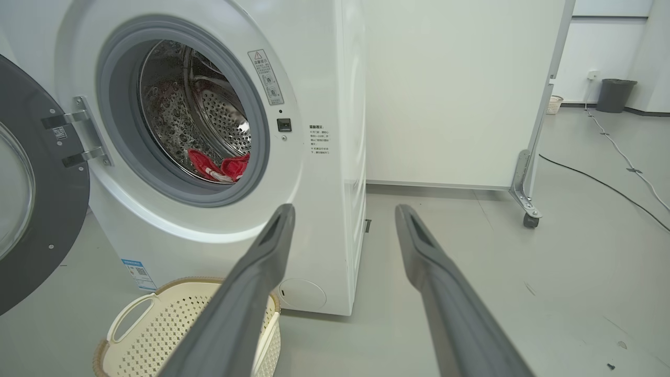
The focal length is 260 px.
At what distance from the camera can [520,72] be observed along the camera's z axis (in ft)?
2.393

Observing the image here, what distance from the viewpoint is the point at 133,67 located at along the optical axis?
437mm

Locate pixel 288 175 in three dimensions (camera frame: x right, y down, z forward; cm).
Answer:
(-7.2, -1.6, 41.9)

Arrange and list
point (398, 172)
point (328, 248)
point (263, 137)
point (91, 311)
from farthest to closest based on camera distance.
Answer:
point (398, 172), point (91, 311), point (328, 248), point (263, 137)

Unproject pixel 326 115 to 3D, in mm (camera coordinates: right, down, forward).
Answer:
(-8, -93, 345)

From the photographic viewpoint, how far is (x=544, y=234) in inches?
31.20

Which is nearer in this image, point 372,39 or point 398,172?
point 372,39

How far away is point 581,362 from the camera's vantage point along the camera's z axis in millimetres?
459

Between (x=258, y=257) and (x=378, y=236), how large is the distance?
2.564 feet

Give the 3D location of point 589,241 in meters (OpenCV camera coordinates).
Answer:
(0.772, 0.167, 0.747)

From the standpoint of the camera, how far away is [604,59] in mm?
2050

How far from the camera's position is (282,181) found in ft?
1.400

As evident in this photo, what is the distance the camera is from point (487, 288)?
0.630 m

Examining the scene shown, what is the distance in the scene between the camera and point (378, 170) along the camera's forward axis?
3.270 feet

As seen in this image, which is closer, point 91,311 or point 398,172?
point 91,311

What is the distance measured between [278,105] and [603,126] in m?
2.328

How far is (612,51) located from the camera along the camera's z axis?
2.006 metres

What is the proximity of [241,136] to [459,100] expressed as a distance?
68.5cm

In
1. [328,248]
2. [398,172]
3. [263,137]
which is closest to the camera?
[263,137]

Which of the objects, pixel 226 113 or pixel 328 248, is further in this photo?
pixel 226 113

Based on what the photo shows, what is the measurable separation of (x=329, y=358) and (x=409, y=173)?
26.83 inches

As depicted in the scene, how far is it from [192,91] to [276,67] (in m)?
0.497

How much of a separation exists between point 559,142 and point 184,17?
191.1cm
